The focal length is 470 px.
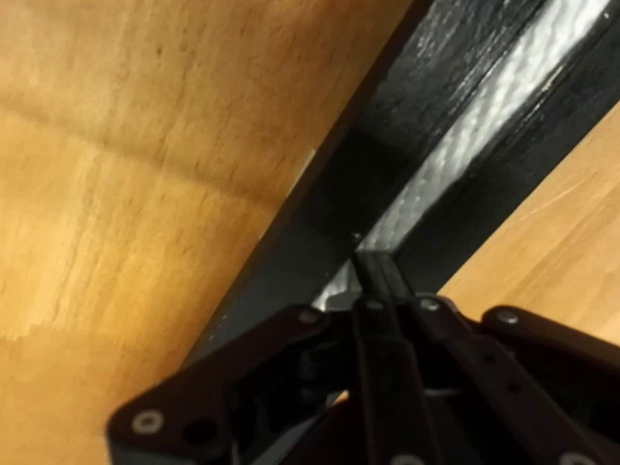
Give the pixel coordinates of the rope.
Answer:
(458, 146)

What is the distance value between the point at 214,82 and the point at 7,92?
0.077 m

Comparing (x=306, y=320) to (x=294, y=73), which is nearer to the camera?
(x=306, y=320)

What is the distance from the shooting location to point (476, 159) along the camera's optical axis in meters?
0.148

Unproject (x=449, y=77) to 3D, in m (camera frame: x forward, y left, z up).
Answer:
(0.133, -0.038, 0.043)

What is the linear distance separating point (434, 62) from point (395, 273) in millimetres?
63

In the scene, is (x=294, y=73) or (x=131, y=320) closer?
(x=294, y=73)

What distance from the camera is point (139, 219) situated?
0.212 meters

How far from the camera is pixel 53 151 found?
189 mm

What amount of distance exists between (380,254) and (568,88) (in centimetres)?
7.4

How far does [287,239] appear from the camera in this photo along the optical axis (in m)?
0.158

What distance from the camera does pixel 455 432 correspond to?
0.284ft

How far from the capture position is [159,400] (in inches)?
3.51

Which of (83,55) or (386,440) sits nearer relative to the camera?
(386,440)

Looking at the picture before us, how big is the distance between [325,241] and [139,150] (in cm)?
9.0

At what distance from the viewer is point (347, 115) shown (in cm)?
14.4

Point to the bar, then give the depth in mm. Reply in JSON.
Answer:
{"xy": [366, 168], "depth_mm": 146}

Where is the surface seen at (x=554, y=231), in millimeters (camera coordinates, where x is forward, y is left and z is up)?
(249, -125, 0)

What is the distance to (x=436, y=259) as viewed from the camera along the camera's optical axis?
6.68 inches
